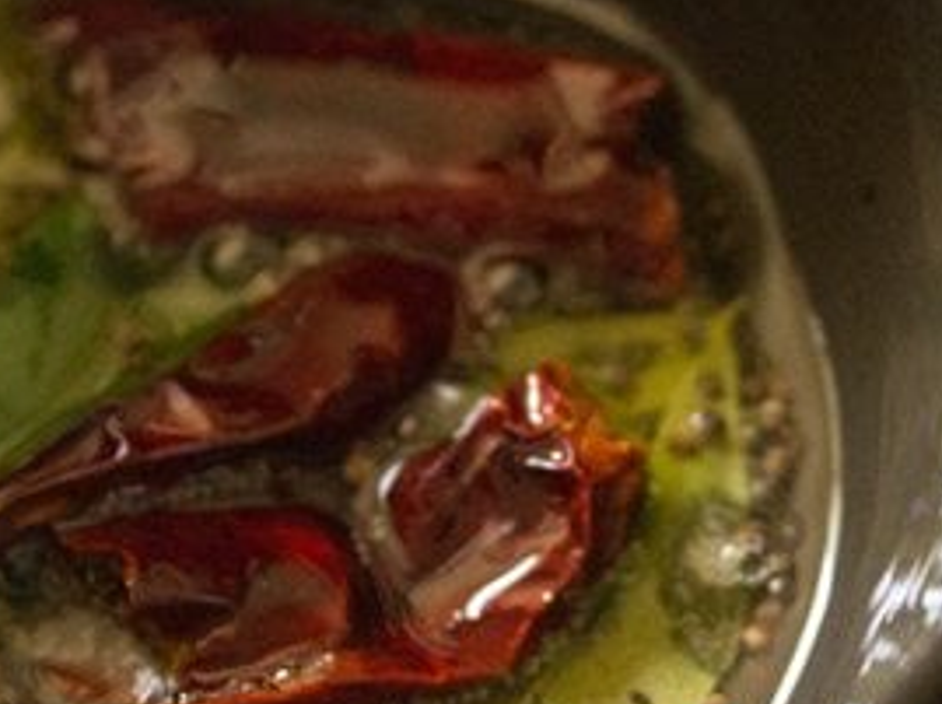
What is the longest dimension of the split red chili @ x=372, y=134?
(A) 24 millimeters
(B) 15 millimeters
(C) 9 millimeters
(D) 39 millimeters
(D)
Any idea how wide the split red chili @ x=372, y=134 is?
12 millimeters.
